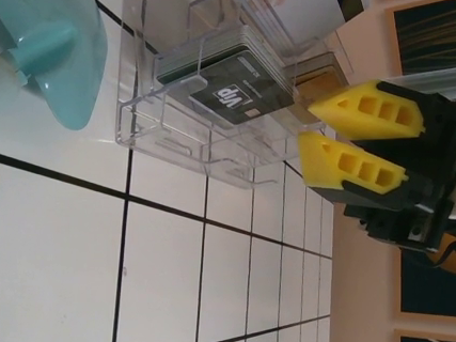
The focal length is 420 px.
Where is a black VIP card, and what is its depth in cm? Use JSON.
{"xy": [242, 93], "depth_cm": 25.4}
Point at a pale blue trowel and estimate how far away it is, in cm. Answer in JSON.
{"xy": [45, 5], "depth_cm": 16.7}
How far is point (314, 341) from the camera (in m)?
0.649
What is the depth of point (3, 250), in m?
0.179
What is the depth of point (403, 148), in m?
0.271
